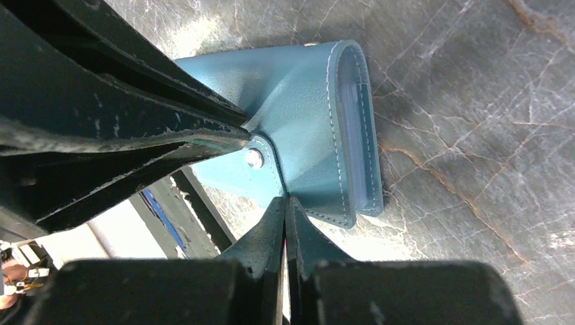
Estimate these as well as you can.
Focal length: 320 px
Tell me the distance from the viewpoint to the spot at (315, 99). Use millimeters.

115

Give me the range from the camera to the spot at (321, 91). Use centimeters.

11.2

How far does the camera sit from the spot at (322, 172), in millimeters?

125

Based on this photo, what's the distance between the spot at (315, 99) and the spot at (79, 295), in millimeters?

96

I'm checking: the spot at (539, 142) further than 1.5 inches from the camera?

Yes.

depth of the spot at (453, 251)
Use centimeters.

12.5

